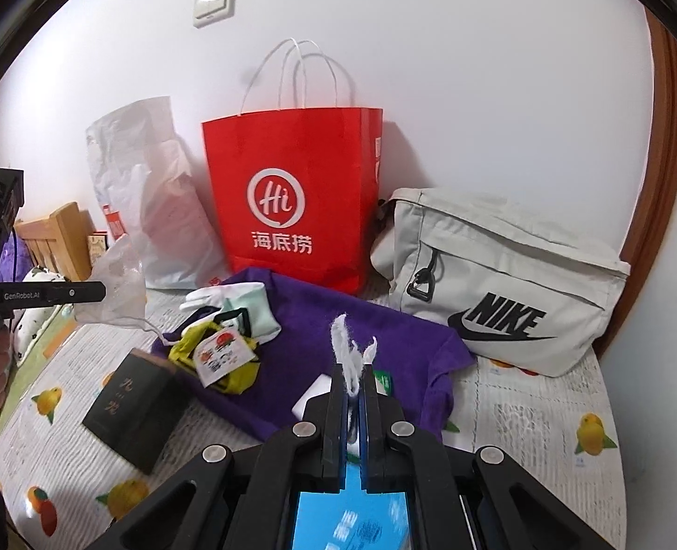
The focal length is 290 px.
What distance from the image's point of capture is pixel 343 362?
0.376 ft

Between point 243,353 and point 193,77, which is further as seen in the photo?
point 193,77

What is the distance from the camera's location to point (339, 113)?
29.2 cm

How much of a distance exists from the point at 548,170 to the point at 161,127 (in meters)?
0.59

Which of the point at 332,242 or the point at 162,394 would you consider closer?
the point at 162,394

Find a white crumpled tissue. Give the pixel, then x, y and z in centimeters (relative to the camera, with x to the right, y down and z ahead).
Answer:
(347, 350), at (0.4, 3.2, 12.0)

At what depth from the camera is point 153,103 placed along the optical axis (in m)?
0.29

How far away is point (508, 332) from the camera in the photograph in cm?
29.3

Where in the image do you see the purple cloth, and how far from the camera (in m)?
(304, 327), 0.384 m

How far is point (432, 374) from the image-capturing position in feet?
0.95

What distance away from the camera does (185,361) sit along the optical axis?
29.4 centimetres

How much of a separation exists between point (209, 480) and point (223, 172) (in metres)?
0.40

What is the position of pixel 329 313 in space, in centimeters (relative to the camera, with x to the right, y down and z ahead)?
(-1.2, 5.4, 39.7)

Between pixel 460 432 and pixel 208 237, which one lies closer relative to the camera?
pixel 460 432

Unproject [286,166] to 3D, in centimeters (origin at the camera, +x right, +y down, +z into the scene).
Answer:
(-6.5, -13.6, 33.9)

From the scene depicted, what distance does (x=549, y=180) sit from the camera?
35.0 cm

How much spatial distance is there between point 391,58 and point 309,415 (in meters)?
0.45

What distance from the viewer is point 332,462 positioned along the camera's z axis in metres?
0.07

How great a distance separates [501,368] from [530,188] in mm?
285
